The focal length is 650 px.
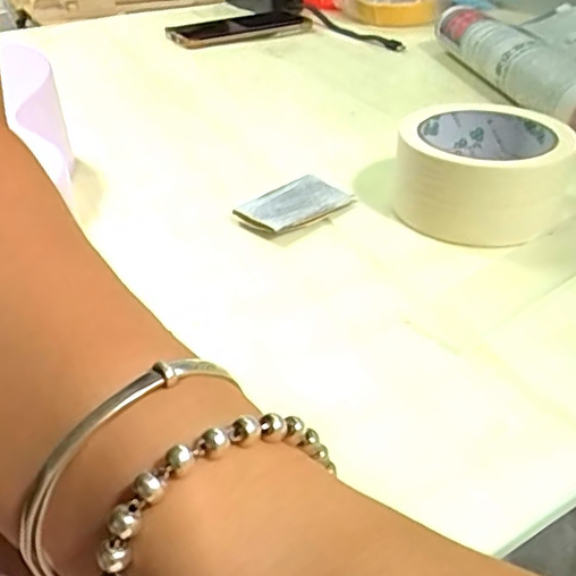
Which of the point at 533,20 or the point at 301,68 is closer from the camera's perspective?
the point at 301,68

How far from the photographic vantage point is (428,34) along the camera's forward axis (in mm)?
754

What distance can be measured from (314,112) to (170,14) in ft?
1.513

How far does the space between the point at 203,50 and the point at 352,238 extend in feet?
1.498

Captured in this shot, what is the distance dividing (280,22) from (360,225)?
53.7 centimetres

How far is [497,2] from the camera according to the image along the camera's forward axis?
88.7 cm

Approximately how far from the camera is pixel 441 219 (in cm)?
36.5

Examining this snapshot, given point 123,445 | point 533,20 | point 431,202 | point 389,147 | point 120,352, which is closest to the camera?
point 123,445

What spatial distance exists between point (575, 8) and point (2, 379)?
0.768 metres

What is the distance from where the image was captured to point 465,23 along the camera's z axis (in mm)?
645

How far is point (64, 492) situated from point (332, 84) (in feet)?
1.934

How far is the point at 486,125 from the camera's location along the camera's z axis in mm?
416

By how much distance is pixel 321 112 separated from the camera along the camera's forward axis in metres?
0.574

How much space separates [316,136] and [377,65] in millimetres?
208

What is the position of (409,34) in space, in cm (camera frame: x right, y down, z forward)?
(14.3, -29.7, 76.5)

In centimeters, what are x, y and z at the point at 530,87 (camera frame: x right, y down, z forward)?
(19.7, -16.3, 52.9)

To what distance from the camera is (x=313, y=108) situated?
1.925 feet

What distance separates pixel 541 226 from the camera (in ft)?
1.226

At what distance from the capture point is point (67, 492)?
0.382 ft

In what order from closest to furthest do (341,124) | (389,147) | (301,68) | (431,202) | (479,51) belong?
(431,202) < (389,147) < (341,124) < (479,51) < (301,68)

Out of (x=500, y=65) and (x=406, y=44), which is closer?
(x=500, y=65)

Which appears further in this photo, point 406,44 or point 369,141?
point 406,44

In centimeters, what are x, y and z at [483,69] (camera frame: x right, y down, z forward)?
(18.1, -20.2, 60.2)
